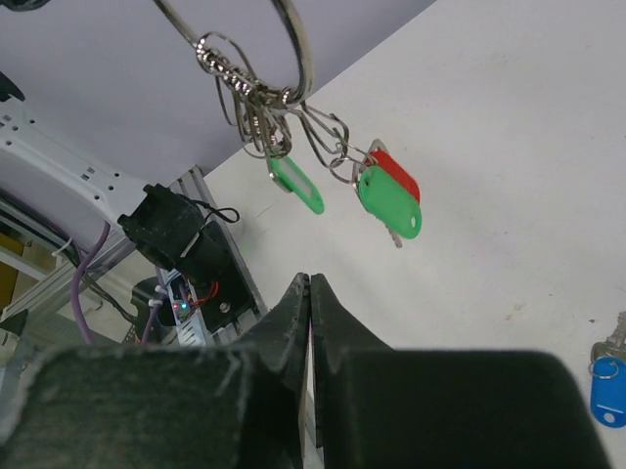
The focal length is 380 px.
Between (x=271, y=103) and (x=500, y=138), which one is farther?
(x=500, y=138)

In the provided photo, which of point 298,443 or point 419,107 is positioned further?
point 419,107

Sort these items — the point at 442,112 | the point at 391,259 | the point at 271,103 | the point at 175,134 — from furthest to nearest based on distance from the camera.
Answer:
the point at 175,134
the point at 442,112
the point at 391,259
the point at 271,103

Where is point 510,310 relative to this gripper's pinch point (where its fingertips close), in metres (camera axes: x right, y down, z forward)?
(0.175, 0.047, 0.186)

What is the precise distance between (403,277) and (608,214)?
0.643 ft

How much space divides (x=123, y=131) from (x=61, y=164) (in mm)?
296

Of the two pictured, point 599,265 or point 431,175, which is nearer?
point 599,265

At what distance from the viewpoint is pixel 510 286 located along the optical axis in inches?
13.69

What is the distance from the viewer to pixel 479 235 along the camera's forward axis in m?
0.392

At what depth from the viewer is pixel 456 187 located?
44.4 cm

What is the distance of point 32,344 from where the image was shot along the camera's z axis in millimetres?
709

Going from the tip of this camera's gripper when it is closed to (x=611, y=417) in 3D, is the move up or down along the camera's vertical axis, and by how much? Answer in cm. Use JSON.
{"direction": "down", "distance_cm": 10.7}

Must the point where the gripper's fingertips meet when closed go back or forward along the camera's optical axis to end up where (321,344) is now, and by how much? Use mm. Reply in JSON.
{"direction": "back", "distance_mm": 68}

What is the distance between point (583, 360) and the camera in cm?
28.9

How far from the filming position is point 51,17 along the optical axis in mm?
561

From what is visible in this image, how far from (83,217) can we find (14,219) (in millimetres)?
108

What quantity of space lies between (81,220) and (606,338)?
824 mm

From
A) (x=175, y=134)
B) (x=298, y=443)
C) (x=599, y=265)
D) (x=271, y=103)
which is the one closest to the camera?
(x=298, y=443)

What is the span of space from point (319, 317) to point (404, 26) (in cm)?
78.5

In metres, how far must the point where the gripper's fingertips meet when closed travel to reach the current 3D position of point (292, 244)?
0.361

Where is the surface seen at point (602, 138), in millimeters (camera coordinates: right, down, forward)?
(302, -104, 395)

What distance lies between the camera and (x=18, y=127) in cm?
41.5

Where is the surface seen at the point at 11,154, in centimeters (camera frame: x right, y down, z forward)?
(-33.6, -9.1, 41.7)

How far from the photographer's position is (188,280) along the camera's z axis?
570mm

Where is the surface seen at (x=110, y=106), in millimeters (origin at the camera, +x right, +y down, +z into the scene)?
(-357, -229, 658)

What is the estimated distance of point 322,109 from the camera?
68.4 cm

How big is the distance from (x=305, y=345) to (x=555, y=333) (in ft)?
0.998
